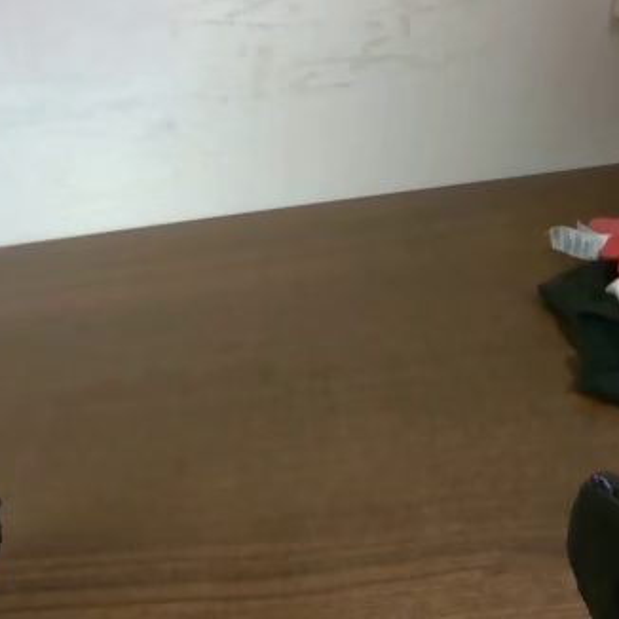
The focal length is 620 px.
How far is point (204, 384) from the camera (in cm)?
39.4
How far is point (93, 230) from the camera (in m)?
0.630
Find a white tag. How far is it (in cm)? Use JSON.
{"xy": [574, 240], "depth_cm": 45.7}
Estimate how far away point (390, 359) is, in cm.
39.3
